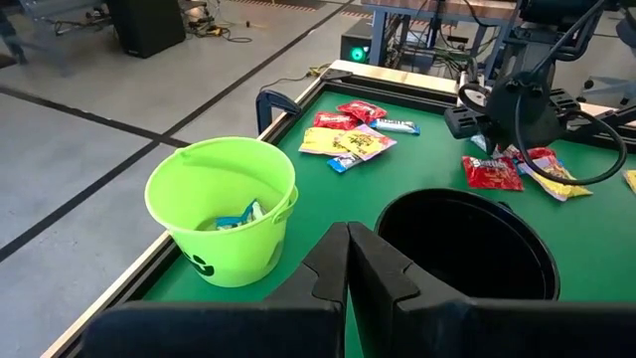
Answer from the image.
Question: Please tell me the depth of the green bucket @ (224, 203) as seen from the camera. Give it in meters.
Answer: 0.419 meters from the camera.

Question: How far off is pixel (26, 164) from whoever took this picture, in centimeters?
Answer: 185.4 centimeters, roughly.

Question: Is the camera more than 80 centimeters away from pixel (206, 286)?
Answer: nope

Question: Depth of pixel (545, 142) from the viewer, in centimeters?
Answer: The depth is 41.0 centimeters.

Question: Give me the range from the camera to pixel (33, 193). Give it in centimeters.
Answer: Roughly 167.8 centimeters from the viewpoint.

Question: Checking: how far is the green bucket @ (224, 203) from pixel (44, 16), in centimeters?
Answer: 326.2 centimeters

